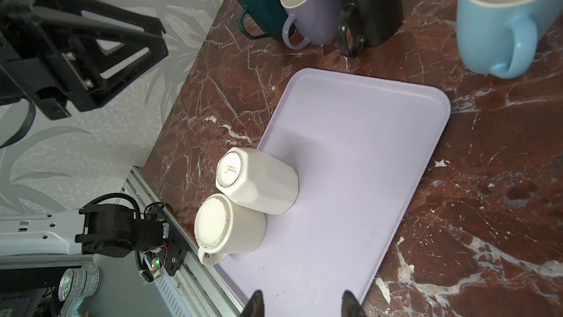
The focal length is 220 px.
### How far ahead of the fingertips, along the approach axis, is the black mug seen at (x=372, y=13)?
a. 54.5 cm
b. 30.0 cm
b. 30.0 cm

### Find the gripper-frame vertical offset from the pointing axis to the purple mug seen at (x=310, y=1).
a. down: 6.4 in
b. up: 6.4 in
b. up: 6.4 in

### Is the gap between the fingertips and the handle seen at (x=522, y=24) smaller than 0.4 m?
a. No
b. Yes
b. Yes

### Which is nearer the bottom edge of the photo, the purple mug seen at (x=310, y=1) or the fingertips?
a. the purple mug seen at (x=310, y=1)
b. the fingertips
b. the fingertips

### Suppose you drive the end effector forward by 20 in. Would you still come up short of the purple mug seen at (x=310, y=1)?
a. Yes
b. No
b. No

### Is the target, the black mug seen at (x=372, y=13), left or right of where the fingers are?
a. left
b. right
b. right

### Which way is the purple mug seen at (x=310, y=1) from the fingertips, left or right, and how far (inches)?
right: 0.5 in

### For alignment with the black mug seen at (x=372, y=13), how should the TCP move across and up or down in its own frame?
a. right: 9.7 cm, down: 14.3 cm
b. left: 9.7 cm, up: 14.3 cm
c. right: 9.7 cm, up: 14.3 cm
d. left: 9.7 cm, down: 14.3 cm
c. right: 9.7 cm, up: 14.3 cm

